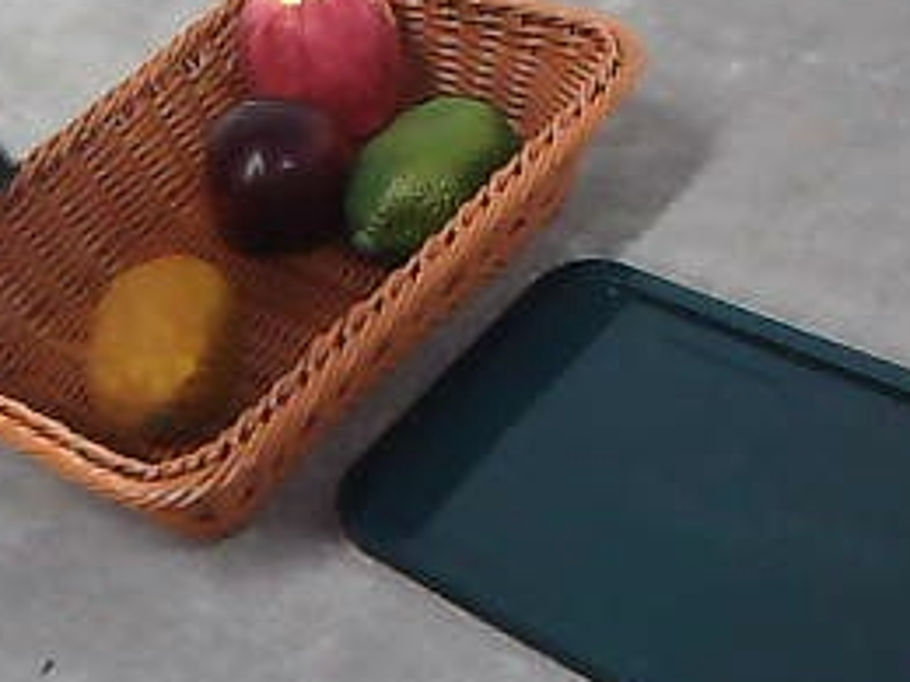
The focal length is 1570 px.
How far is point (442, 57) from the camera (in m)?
0.678
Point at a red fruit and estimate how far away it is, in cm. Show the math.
Pixel: (323, 40)
Edges: (252, 88), (402, 30)
Size in the image = sqrt((402 - 252)^2 + (88 - 30)^2) = 161 px
Physical size ≈ 6.7 cm
Depth = focal length * physical size / size in the image = 1570 * 6.7 / 161 = 65.3 cm
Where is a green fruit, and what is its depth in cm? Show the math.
Pixel: (432, 173)
Edges: (348, 238), (488, 105)
Size in the image = sqrt((488 - 348)^2 + (238 - 105)^2) = 193 px
Physical size ≈ 7.4 cm
Depth = focal length * physical size / size in the image = 1570 * 7.4 / 193 = 60.2 cm
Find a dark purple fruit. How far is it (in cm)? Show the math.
Pixel: (278, 173)
Edges: (276, 99), (276, 253)
Size in the image = 253 - 99 = 154 px
Physical size ≈ 6.1 cm
Depth = focal length * physical size / size in the image = 1570 * 6.1 / 154 = 62.2 cm
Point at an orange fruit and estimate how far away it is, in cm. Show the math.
Pixel: (159, 347)
Edges: (89, 349), (239, 349)
Size in the image = 239 - 89 = 150 px
Physical size ≈ 5.4 cm
Depth = focal length * physical size / size in the image = 1570 * 5.4 / 150 = 56.5 cm
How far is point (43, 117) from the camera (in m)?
0.775
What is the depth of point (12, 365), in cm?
63.4
